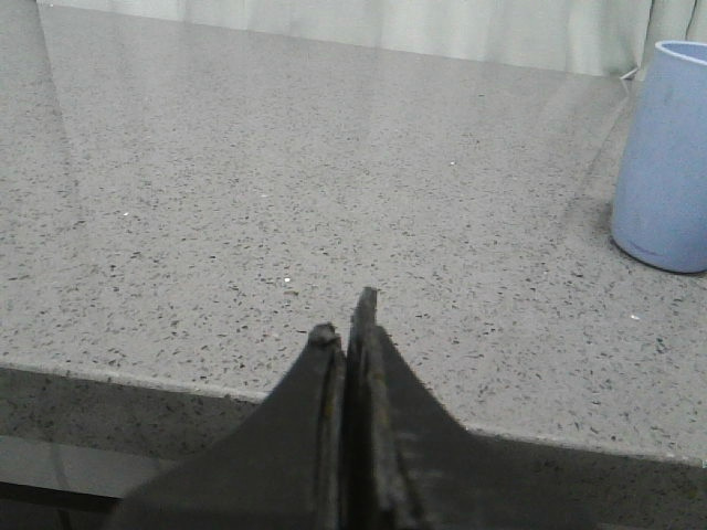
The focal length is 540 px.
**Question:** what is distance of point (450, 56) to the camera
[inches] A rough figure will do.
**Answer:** 29 in

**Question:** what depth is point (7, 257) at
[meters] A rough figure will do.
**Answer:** 0.24 m

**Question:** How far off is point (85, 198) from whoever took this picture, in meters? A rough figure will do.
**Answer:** 0.29 m

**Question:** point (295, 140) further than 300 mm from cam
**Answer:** Yes

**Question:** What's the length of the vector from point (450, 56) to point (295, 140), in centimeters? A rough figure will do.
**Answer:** 42 cm

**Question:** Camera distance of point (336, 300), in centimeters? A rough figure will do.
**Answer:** 24 cm

